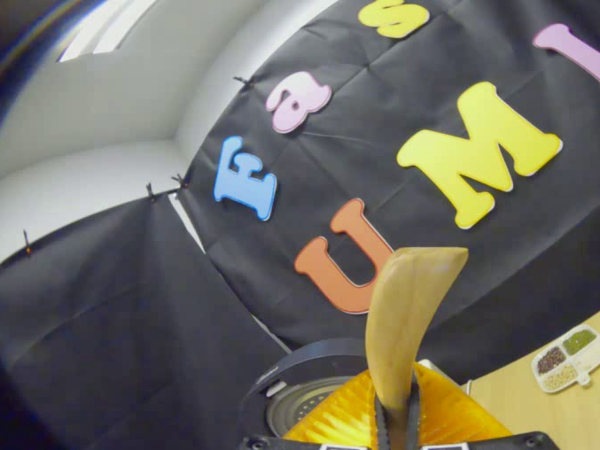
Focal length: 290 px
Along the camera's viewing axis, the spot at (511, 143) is 51.4 centimeters out.
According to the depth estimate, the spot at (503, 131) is 52.4 centimeters from the camera.
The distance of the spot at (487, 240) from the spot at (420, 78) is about 53.4 centimeters.
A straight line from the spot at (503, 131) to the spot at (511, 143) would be 4.2 centimeters long.
